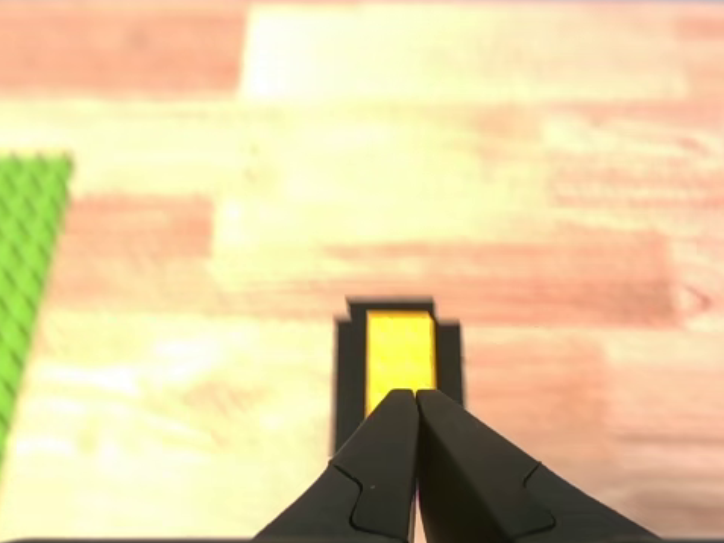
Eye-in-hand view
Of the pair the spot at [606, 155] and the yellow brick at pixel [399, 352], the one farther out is the spot at [606, 155].
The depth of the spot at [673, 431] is 31 centimetres.
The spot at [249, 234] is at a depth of 36 centimetres.
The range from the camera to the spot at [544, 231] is 36 centimetres.
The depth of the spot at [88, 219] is 36 centimetres.
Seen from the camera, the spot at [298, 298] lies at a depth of 34 centimetres.
